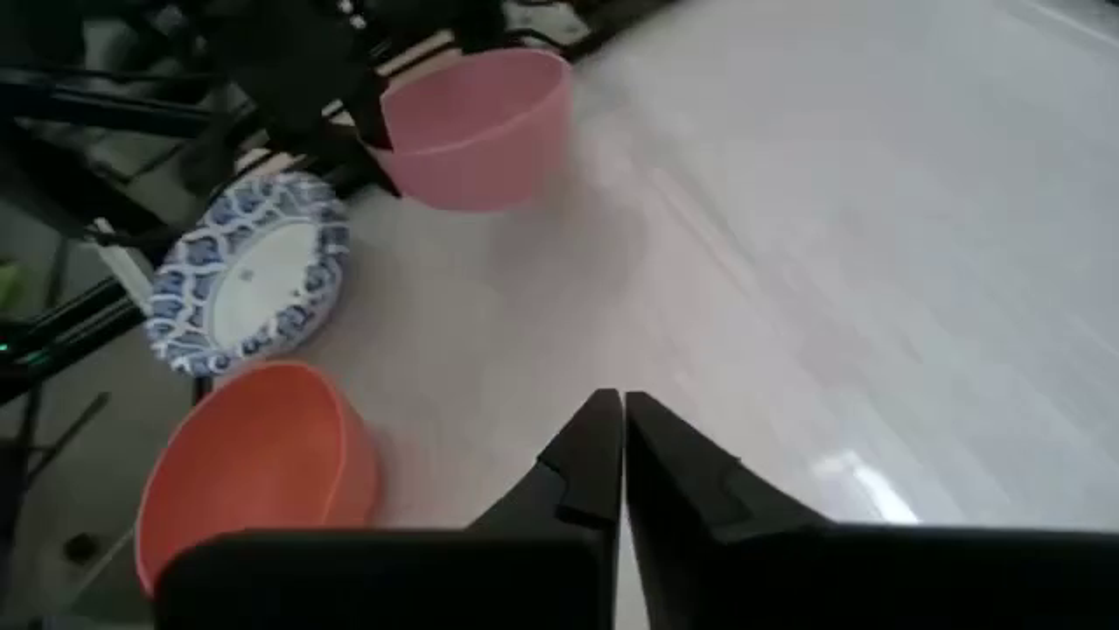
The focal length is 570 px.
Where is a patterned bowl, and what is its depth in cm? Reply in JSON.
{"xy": [250, 277], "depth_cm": 49.8}
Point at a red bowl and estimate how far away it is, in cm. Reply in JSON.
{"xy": [263, 464], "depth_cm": 39.5}
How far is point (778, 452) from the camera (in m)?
0.31
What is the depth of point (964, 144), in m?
0.37
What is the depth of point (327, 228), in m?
0.44
